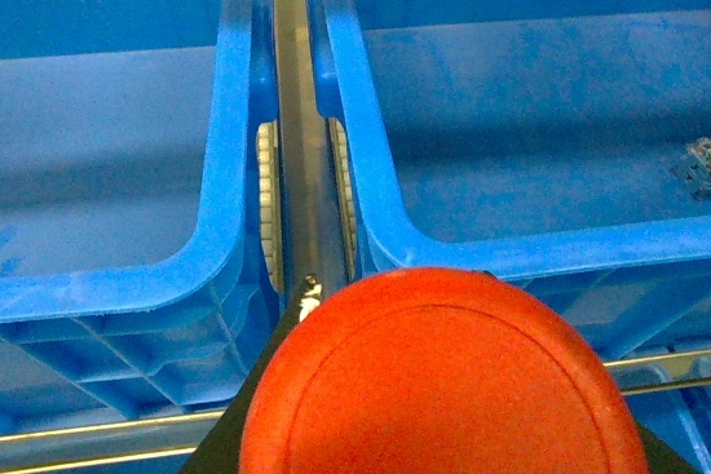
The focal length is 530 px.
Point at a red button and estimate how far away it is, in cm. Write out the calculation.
Location: (445, 384)
Edge pixels: (264, 370), (606, 370)
Size in the image = 606 - 264 = 342 px
Real size ~ 4.2 cm
Depth = focal length * real size / size in the image = 530 * 4.2 / 342 = 6.5 cm
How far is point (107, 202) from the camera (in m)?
0.367
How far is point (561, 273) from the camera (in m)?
0.159
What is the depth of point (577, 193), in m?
0.376
